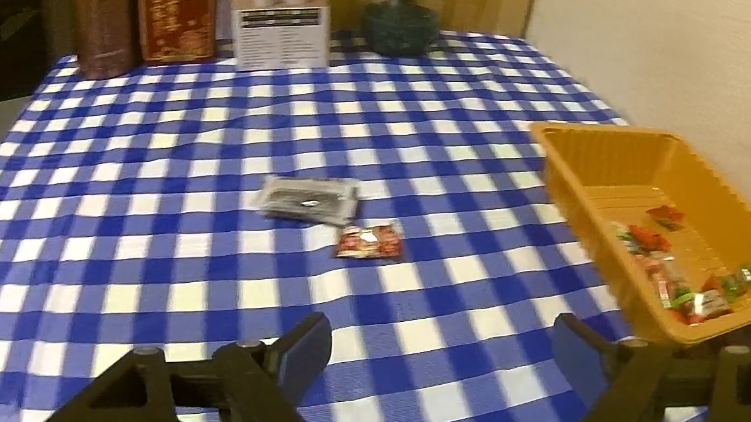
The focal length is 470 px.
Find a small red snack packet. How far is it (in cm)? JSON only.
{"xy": [369, 242], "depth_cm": 37.5}
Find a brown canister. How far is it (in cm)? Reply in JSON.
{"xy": [104, 9], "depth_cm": 48.0}
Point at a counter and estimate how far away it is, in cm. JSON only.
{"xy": [141, 161], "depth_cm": 41.2}
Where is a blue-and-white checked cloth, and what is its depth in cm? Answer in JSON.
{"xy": [172, 161], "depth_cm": 42.4}
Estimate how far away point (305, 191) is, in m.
0.39
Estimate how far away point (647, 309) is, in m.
0.31
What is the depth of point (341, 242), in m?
0.37
